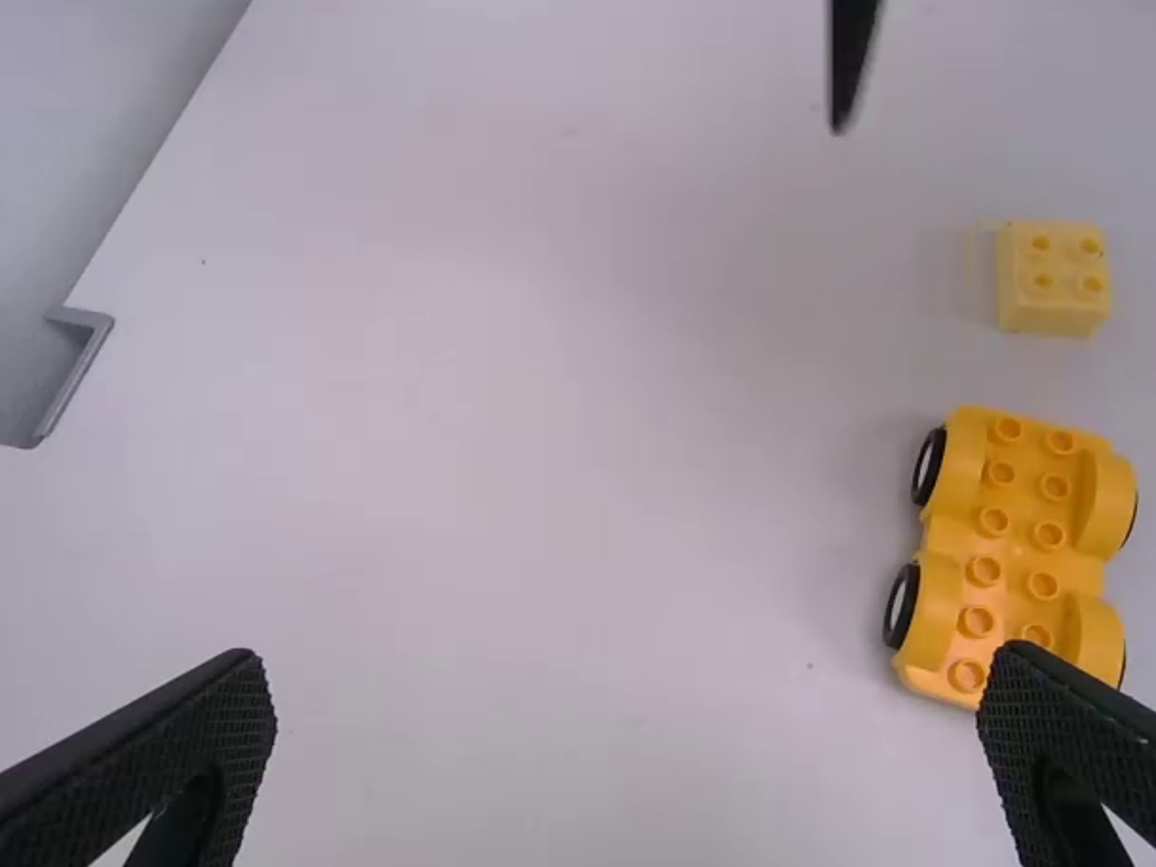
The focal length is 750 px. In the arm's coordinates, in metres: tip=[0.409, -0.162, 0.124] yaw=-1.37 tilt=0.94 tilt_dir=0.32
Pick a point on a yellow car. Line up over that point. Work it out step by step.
Yellow car: at (1006, 542)
Where the gripper would land: (711, 749)
Offset right in the image ≈ 0.096 m
Offset up in the image ≈ 0.056 m
Image right, in the arm's axes = (cos(yaw), sin(yaw)) = (cos(-1.37), sin(-1.37)) = (0.199, -0.980)
Image up, in the arm's axes = (-sin(yaw), cos(yaw)) = (0.980, 0.199)
Move = offset right × image right + offset up × image up = 0.096 × (0.199, -0.980) + 0.056 × (0.980, 0.199) = (0.074, -0.083) m
New position = tip + move = (0.409, -0.162) + (0.074, -0.083) = (0.483, -0.245) m
Length of the move = √(0.074² + (-0.083)²) = 0.111 m
Lined up before the move (within 0.02 m)? 0.111 ≥ 0.02, so no
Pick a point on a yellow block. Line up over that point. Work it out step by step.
Yellow block: at (1054, 282)
Where the gripper would land: (711, 749)
Offset right in the image ≈ 0.135 m
Offset up in the image ≈ 0.150 m
Image right, in the arm's axes = (cos(yaw), sin(yaw)) = (cos(-1.37), sin(-1.37)) = (0.199, -0.980)
Image up, in the arm's axes = (-sin(yaw), cos(yaw)) = (0.980, 0.199)
Move = offset right × image right + offset up × image up = 0.135 × (0.199, -0.980) + 0.150 × (0.980, 0.199) = (0.174, -0.102) m
New position = tip + move = (0.409, -0.162) + (0.174, -0.102) = (0.583, -0.264) m
Length of the move = √(0.174² + (-0.102)²) = 0.202 m
Lined up before the move (within 0.02 m)? 0.202 ≥ 0.02, so no
